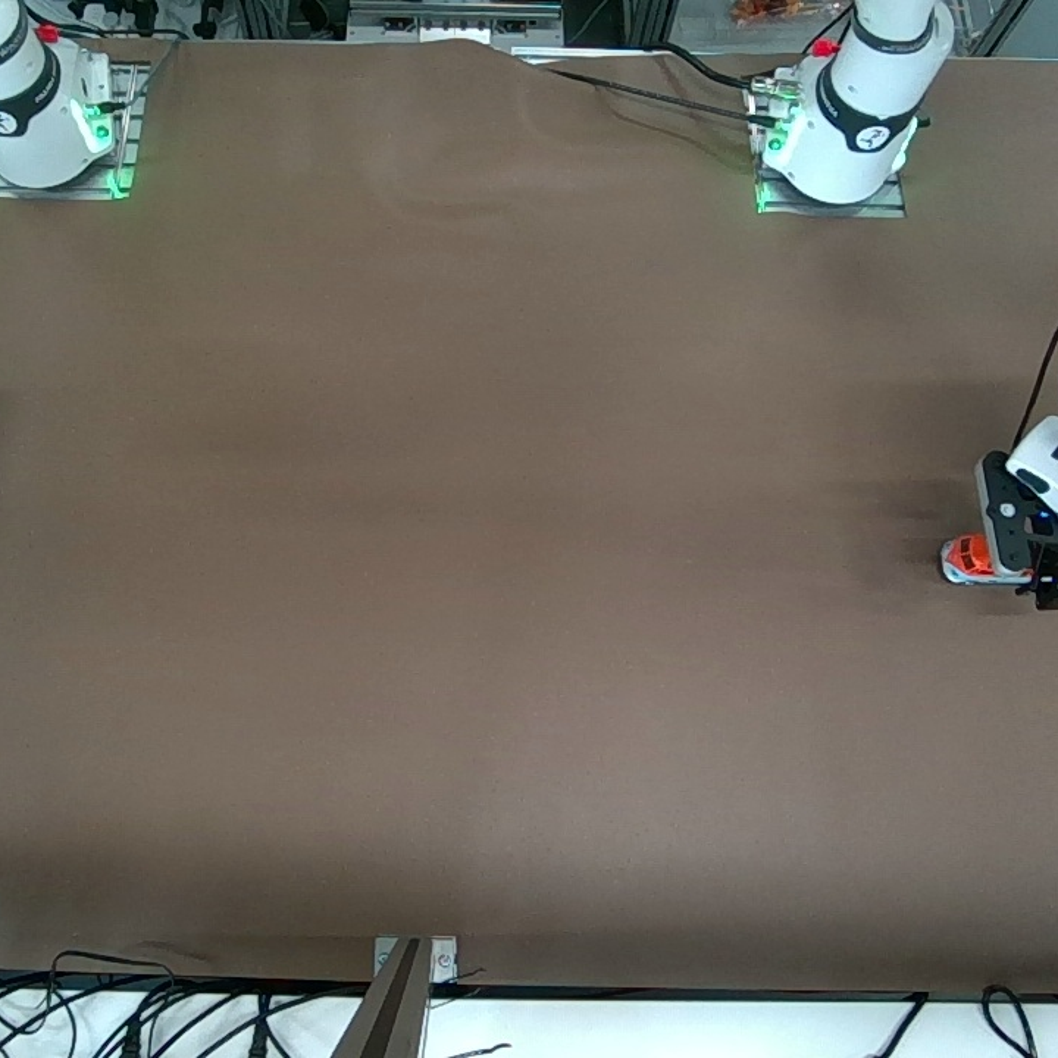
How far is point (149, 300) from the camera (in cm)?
119.6
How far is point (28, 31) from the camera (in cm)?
110.8
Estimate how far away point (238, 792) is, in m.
1.011
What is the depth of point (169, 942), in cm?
96.3
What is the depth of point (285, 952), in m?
0.961
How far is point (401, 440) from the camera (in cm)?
114.3
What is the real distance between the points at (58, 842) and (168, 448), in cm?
45.0
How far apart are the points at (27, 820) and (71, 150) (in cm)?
82.6
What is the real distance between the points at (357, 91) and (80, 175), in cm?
38.4
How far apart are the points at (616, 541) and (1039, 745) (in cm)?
49.7
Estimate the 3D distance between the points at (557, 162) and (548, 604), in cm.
58.4
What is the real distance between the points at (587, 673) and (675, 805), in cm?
16.4
